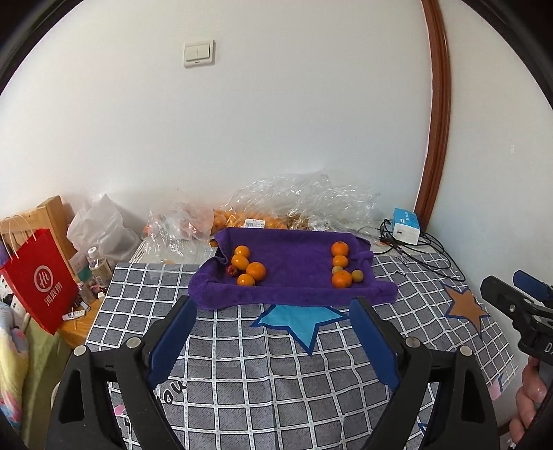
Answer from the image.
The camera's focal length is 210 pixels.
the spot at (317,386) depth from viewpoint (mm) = 243
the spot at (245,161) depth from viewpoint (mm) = 582
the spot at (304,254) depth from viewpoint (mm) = 503
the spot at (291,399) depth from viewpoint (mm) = 224
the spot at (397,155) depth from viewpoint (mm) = 598
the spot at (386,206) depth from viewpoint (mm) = 695
